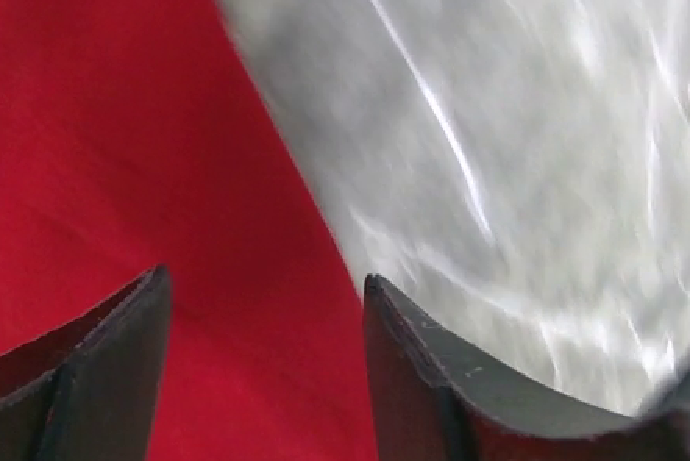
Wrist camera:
**Compared with the jaws, is the red cloth at 30,119 on the left or the right?
A: right
B: left**
B

**Would the gripper still be short of the red cloth at 30,119 after advancing 60 millimeters in the direction it points?
A: No
B: Yes**
A

